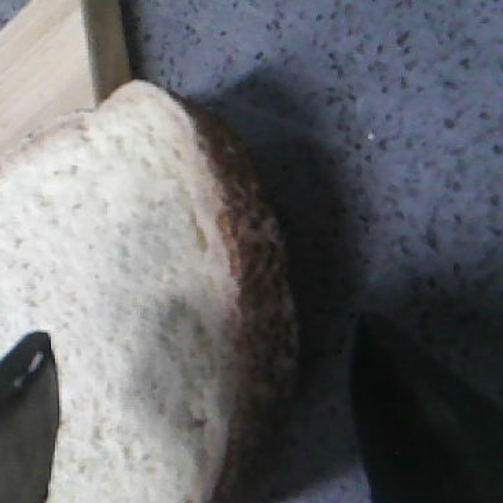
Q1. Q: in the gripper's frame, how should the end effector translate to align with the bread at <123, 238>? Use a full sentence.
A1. To center the bread at <123, 238> on the tool axis, the gripper moves 0.019 m to the left and 0.010 m up.

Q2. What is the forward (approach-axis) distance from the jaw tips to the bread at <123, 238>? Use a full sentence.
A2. Moving straight along its axis, the tool tip reaches the level of the bread at <123, 238> after 0.035 m.

